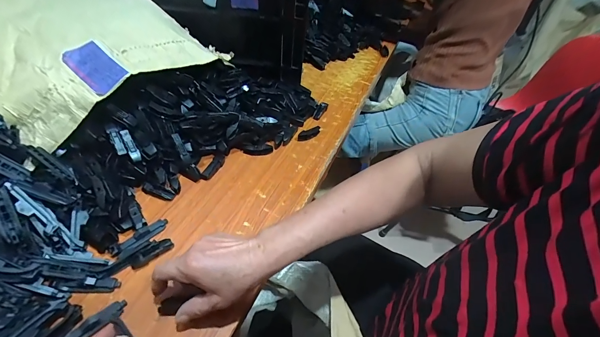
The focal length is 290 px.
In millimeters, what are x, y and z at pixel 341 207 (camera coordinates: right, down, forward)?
(49, 46, 338)

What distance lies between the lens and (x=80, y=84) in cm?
40.4

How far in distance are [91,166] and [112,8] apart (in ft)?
0.932

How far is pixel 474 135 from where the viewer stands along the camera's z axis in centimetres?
30.8

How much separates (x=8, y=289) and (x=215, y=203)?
0.240 meters

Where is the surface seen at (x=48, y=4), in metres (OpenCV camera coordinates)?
(-0.428, -0.278, 0.489)

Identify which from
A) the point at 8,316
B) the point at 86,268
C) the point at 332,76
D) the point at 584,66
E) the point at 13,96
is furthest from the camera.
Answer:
the point at 584,66

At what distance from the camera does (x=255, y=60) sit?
0.629 m

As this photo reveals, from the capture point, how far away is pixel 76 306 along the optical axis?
0.335 meters

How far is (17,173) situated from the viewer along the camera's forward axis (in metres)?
0.359

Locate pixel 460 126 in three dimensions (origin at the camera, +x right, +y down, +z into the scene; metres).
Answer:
(0.417, -0.110, 0.751)

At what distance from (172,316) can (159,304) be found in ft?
0.074

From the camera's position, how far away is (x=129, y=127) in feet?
1.443

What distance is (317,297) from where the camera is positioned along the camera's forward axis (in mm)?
463

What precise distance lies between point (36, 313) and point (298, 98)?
0.513 m

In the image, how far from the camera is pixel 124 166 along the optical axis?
43.1 centimetres

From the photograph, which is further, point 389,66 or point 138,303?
point 389,66

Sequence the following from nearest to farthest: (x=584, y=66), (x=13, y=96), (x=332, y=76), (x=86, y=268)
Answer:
(x=86, y=268) → (x=13, y=96) → (x=332, y=76) → (x=584, y=66)

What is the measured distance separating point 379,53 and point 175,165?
2.049ft

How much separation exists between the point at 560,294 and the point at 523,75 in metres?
1.685

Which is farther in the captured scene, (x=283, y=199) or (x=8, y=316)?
(x=283, y=199)

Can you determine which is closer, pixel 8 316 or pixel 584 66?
pixel 8 316

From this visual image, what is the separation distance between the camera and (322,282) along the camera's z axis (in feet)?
1.539
